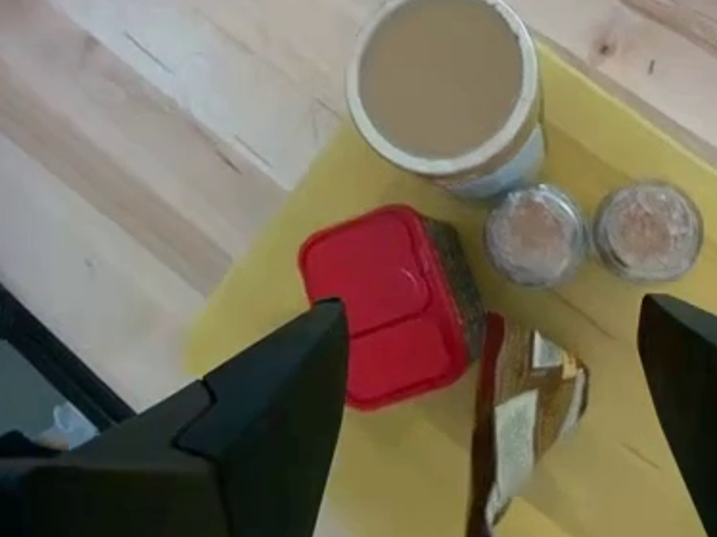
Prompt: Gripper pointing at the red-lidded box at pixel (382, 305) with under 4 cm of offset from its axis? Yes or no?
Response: No.

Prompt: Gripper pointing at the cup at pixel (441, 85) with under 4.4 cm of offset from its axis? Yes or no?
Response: Yes.

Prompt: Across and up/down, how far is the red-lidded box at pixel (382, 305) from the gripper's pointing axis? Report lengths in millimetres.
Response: left by 33 and down by 45

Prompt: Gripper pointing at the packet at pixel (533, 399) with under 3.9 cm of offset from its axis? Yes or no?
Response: No.

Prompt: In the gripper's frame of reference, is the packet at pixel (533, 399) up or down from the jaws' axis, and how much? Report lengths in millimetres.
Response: down by 88

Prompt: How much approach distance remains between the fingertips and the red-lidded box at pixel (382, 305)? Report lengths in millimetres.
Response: 95

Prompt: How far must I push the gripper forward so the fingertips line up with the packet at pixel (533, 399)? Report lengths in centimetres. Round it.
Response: 10

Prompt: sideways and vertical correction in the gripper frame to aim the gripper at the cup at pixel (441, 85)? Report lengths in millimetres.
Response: left by 13 and up by 29

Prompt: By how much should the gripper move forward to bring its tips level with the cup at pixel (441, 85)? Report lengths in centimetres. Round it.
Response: 9

